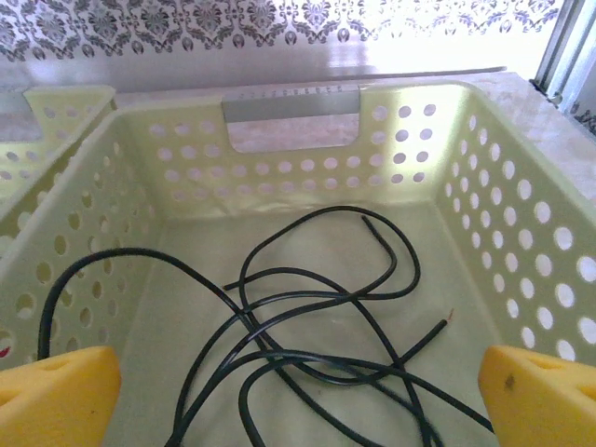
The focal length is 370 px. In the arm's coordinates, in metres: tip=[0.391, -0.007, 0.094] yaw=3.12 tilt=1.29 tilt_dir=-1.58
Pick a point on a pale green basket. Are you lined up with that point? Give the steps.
Pale green basket: at (298, 158)
Going straight down, the gripper lands: below the picture
Error right in the picture: about -0.001 m
Error up in the picture: about 0.154 m
Picture right, in the arm's axes = (cos(yaw), sin(yaw)) = (cos(3.12), sin(3.12)) = (-1.000, 0.022)
Picture up, in the arm's axes = (-sin(yaw), cos(yaw)) = (-0.022, -1.000)
Move = error right * picture right + error up * picture up = -0.001 * (-1.000, 0.022) + 0.154 * (-0.022, -1.000) = (-0.002, -0.154) m
New position = tip + move = (0.391, -0.007) + (-0.002, -0.154) = (0.389, -0.161) m
Distance to move = sqrt((-0.002)^2 + (-0.154)^2) = 0.154 m
Lined up (within 0.02 m)? 0.154 >= 0.02, so no
